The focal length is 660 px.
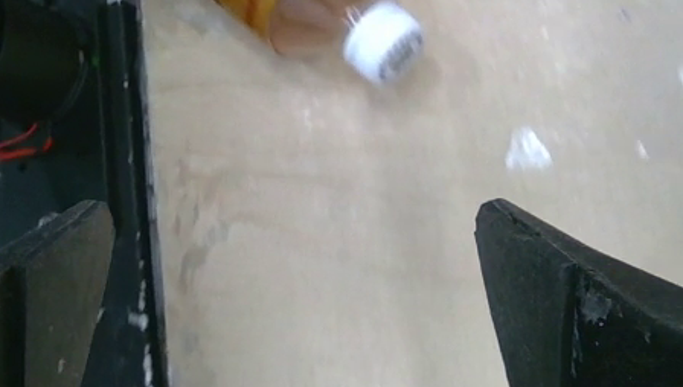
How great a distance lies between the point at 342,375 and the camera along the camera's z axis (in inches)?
11.42

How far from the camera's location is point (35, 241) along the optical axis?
4.44 inches

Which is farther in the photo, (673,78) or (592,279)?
(673,78)

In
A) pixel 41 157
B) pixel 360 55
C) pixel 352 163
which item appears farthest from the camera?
pixel 41 157

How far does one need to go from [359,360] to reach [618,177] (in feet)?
0.422

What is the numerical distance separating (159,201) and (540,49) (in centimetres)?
19.4

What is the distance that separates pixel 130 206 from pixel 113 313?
54 mm

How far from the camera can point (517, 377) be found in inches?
5.05

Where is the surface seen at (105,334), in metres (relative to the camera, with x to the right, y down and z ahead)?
(-0.119, 0.071, 0.330)

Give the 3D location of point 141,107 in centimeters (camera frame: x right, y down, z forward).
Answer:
(-10.7, -4.6, 34.2)

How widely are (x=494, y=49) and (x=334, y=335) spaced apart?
14.1cm

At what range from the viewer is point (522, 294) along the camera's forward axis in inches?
4.90

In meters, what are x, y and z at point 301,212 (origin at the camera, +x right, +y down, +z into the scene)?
(-0.019, 0.008, 0.302)

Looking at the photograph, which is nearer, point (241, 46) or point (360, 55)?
point (360, 55)

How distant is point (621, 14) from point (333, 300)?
0.167m

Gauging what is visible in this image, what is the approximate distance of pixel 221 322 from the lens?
1.025 ft

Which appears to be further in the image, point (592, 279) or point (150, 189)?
point (150, 189)

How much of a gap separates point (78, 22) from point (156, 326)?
164mm

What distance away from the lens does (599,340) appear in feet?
0.306

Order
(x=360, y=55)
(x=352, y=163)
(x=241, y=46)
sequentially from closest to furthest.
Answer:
(x=360, y=55)
(x=352, y=163)
(x=241, y=46)

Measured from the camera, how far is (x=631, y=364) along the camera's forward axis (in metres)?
0.085

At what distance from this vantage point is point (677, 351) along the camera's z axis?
0.247 feet

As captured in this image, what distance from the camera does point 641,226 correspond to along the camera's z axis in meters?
0.255
